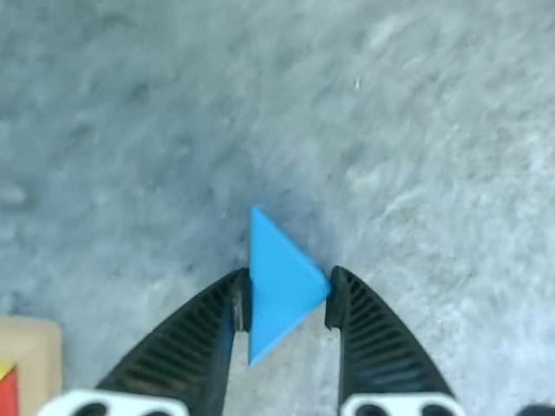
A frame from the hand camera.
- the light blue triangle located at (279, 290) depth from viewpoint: 11.7cm
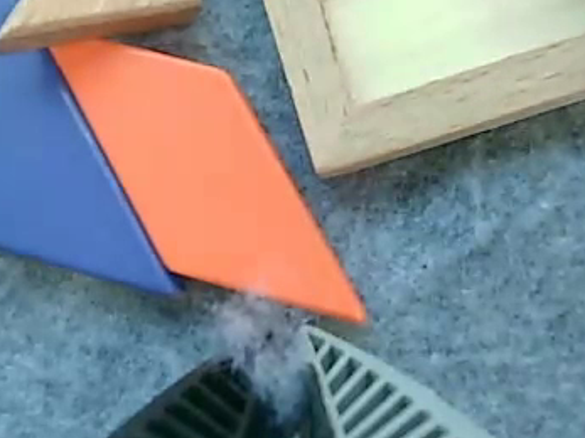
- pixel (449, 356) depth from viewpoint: 12.9cm
